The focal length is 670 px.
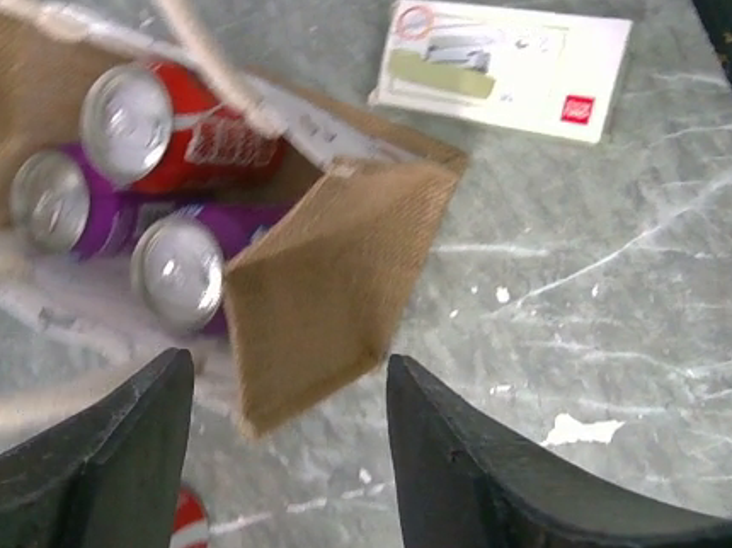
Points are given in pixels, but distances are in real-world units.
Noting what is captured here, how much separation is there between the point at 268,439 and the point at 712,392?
0.257m

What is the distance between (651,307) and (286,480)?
0.244 meters

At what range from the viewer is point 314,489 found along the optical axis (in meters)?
0.429

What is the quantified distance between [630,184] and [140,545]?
0.306m

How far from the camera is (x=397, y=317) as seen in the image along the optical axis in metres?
0.392

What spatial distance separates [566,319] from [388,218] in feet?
0.352

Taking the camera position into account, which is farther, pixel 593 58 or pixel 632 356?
pixel 632 356

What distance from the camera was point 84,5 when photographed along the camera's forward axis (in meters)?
0.453

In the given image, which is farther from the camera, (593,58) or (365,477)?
(365,477)

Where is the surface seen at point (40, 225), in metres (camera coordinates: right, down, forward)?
(-0.173, -0.026, 0.338)

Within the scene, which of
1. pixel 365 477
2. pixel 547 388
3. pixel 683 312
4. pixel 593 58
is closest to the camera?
pixel 593 58

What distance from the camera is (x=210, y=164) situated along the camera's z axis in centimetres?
33.3

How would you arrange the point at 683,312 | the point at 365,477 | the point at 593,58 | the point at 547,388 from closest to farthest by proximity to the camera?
1. the point at 593,58
2. the point at 683,312
3. the point at 547,388
4. the point at 365,477

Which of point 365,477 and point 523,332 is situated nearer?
point 523,332

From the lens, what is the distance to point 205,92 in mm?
319

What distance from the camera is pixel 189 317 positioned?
0.311 meters

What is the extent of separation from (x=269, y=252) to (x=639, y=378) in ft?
0.678

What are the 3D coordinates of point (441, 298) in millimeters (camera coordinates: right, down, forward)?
(42, 14, 385)

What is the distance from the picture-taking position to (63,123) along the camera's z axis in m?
0.350

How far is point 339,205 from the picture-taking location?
27.6cm

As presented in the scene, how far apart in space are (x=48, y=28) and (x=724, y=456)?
0.379 metres

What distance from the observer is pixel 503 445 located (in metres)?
0.100

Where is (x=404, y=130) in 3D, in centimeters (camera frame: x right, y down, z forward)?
(2.1, -8.0, 37.9)
